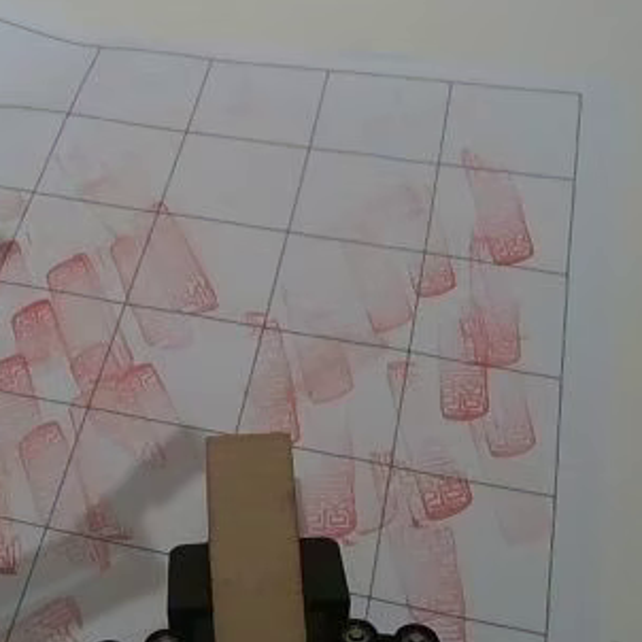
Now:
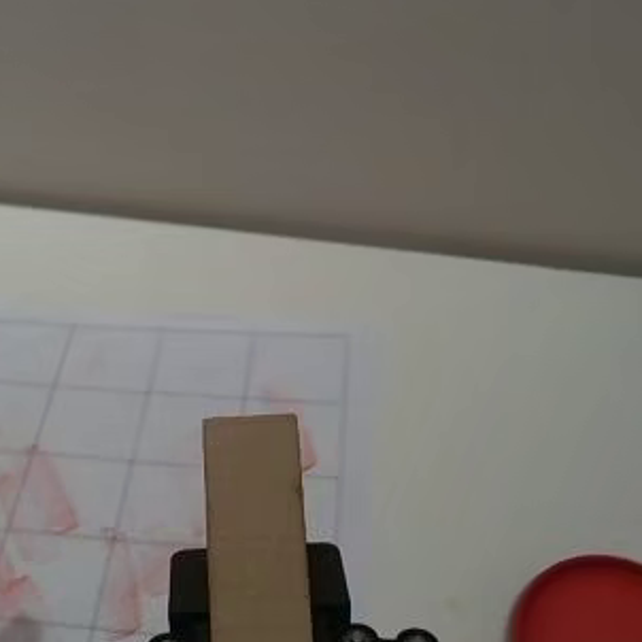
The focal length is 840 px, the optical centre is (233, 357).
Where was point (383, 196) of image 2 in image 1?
out of view
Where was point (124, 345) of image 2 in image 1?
[279, 86]
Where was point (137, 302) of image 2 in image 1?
[296, 34]
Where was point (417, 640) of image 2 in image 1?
on the gripper
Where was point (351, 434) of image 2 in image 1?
[584, 220]
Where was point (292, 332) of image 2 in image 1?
[504, 85]
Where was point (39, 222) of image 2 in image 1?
out of view
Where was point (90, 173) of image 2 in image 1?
out of view
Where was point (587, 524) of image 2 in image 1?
out of view
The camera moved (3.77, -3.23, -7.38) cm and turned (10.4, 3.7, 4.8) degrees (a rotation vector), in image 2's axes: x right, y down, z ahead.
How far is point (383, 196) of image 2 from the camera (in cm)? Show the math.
Same point in image 1: out of view, so can't triangulate
Estimated depth ≈ 36.6 cm
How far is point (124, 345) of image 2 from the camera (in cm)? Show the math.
Same point in image 1: (279, 86)
Lens distortion: small
Without the rotation = (279, 86) rotated by (-10.4, -3.7, -4.8) degrees = (208, 246)
Parallax in y = 246 − 345 = -99 px
Pixels from centre = 246 − 357 = -111 px
Depth = (focal length × move down − pixels from centre × move ahead) / parallax = (840 × (-3.23) − (-111) × (-7.38)) / (-99) = (-2713.2 − 819.18) / (-99) = -3532.38 / (-99) = 35.7 cm
